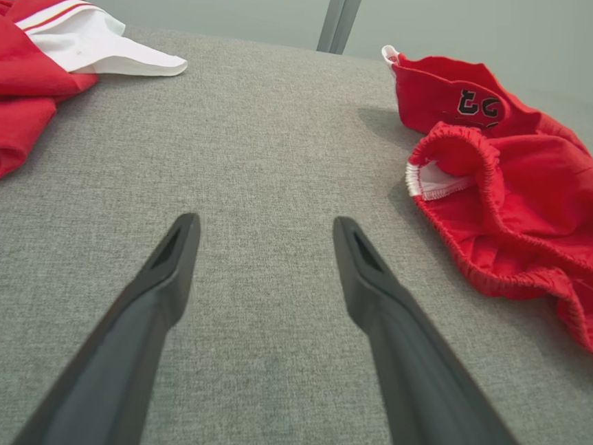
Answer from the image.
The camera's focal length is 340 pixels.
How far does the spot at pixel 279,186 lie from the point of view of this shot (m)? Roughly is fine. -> 0.21
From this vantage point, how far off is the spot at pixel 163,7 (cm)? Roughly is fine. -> 58
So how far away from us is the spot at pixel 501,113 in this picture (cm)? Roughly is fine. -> 23
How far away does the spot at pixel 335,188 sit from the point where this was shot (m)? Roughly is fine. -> 0.22
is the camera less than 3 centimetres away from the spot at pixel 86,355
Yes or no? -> no
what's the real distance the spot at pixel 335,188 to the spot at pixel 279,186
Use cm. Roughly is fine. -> 4
